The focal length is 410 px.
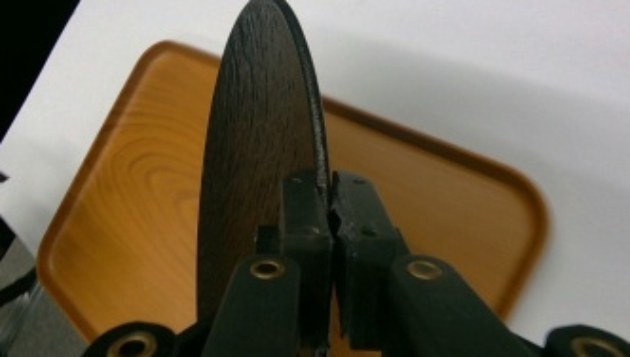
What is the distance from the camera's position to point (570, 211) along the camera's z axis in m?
0.230

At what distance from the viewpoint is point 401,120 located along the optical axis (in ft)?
0.932

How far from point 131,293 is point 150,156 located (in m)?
0.122

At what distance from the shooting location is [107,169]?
0.396 metres

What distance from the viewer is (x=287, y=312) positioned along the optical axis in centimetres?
6.1

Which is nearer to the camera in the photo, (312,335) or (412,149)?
(312,335)

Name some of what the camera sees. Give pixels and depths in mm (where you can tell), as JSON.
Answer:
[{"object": "plate", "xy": [260, 141]}, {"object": "tray", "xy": [122, 226], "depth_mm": 366}]

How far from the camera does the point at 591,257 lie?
0.728 feet

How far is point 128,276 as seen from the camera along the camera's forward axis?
34.8cm

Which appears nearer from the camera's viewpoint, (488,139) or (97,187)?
(488,139)

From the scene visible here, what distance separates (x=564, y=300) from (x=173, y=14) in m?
0.411

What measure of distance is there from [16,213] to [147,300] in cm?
24.3

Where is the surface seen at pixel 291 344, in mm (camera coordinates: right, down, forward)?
(-3, 22, 54)

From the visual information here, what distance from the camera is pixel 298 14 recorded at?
347 millimetres

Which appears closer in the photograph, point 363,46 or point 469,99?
point 469,99

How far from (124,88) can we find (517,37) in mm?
344

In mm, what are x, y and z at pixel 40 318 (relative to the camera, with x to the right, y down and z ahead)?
(-952, 485, 1363)

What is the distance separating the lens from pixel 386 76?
0.297m
